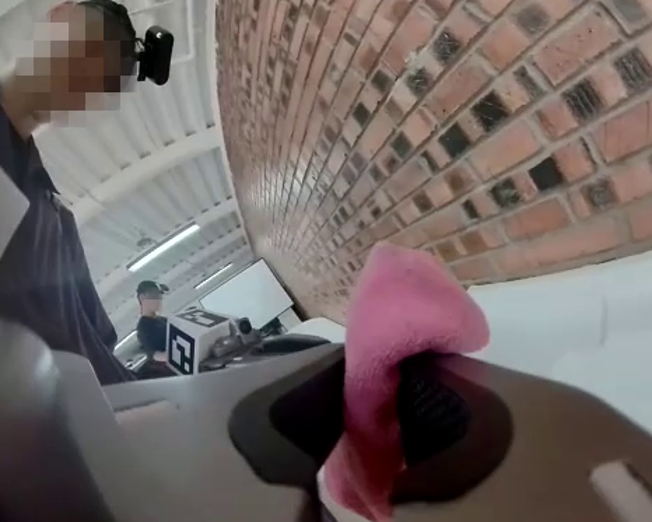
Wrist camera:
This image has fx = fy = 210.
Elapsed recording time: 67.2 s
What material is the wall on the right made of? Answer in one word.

Brick

Are the camera and the cloth at <412, 294> more than 0.049 meters apart? (Y/N)

Y

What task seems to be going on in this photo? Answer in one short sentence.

A gripper seems to be handling a pink cloth.

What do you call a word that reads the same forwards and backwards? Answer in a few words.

A palindrome

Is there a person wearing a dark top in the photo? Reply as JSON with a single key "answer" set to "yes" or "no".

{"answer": "yes"}

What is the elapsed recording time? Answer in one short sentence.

The elapsed recording time is 67.2 s.

